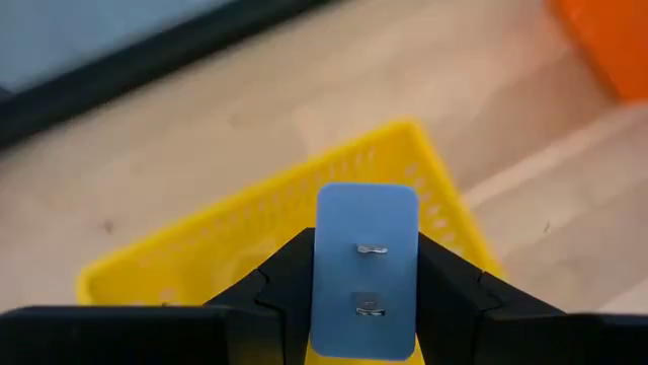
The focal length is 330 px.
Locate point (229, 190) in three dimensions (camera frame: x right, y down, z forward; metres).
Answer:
(-0.055, 0.002, 0.185)

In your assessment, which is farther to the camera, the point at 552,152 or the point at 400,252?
the point at 552,152

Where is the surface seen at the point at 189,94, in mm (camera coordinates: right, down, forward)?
(-81, -54, 193)

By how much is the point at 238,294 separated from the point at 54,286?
0.566 ft

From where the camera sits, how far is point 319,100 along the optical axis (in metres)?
0.20

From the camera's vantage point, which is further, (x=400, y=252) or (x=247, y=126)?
(x=247, y=126)

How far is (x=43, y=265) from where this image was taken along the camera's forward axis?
17.5 cm

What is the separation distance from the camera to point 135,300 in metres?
0.16

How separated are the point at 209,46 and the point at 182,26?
17 millimetres

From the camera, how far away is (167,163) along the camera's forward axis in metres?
0.19

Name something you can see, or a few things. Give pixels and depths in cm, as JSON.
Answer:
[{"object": "yellow tray", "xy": [203, 252], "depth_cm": 17.0}, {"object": "pale blue block", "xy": [366, 269], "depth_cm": 8.4}]

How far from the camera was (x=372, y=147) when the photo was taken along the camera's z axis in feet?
0.52

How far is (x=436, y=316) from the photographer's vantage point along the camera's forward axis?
76mm

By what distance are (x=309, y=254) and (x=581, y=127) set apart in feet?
0.68

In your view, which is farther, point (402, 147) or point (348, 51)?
point (348, 51)

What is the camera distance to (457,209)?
138 mm

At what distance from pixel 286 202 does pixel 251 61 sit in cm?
9.2

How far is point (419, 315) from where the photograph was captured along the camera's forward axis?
3.37 inches
